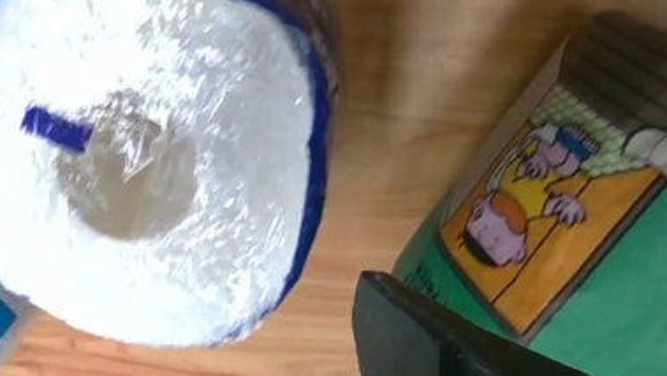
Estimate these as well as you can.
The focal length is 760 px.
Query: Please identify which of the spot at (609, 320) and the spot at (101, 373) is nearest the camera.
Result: The spot at (609, 320).
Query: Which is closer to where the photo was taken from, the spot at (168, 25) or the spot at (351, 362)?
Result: The spot at (168, 25).
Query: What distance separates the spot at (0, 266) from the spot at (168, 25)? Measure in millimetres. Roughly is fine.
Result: 85 millimetres.
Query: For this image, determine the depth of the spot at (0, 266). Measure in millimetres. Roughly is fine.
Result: 200 millimetres.
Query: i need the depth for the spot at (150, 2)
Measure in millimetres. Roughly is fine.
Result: 176 millimetres.
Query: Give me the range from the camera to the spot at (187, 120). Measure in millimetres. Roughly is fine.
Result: 185 millimetres.
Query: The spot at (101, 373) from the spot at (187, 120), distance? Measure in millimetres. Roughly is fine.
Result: 200 millimetres.
